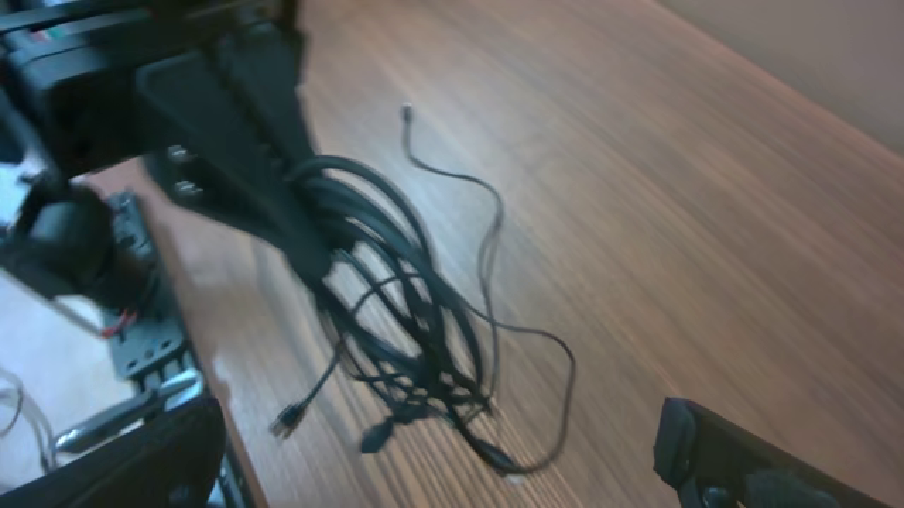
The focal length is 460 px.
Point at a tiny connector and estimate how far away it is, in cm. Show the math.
Pixel: (290, 416)
Opposite edges: (275, 435), (301, 404)
Size in the image = sqrt((301 - 275)**2 + (435 - 404)**2) = 40 px
Real size ~ 3.6 cm
Depth = focal length * real size / size in the image = 460 * 3.6 / 40 = 41.4 cm
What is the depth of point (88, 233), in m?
0.383
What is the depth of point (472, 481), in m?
0.385
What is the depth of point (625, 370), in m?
0.415
